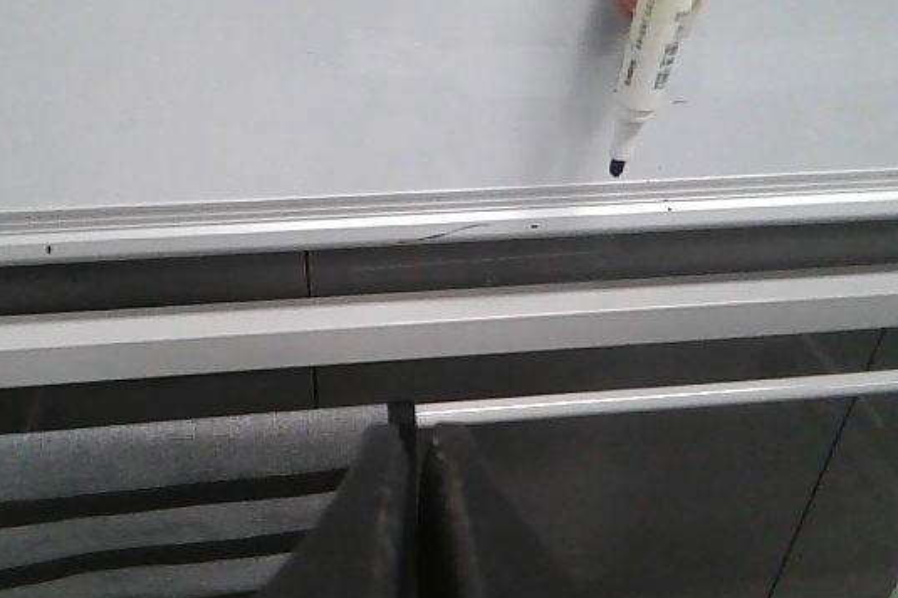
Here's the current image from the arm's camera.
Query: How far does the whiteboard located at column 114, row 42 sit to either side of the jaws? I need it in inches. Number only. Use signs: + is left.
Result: 3.4
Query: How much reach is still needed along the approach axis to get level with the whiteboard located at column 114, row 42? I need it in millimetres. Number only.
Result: 155
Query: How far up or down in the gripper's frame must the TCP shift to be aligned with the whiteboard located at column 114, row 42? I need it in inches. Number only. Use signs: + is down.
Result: -1.7
